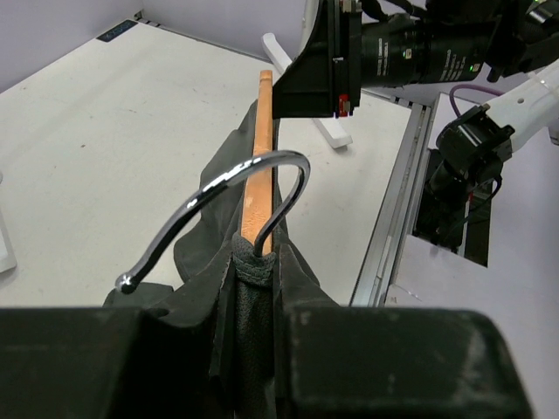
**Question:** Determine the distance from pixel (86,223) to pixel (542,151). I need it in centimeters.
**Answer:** 81.2

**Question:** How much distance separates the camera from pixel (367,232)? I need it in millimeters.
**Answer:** 509

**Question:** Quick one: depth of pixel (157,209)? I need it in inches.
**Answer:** 19.7

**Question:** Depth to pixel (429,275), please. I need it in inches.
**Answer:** 18.8

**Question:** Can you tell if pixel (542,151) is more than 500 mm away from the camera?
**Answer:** yes

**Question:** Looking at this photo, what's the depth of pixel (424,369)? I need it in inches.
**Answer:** 1.2

